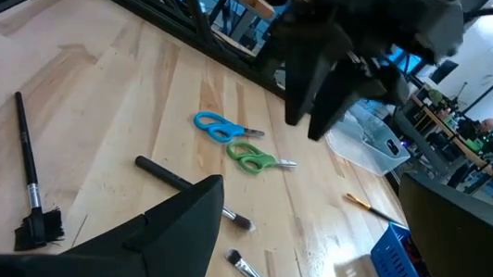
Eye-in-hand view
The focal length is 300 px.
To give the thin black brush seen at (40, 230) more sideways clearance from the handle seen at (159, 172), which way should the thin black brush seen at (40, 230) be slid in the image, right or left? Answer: Left.
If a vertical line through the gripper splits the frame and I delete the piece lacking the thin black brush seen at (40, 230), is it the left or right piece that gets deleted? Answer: Right.
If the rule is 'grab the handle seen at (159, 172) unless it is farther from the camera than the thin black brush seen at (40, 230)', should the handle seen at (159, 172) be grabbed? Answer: No.
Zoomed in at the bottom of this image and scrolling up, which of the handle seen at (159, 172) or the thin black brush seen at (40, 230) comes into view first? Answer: The thin black brush.
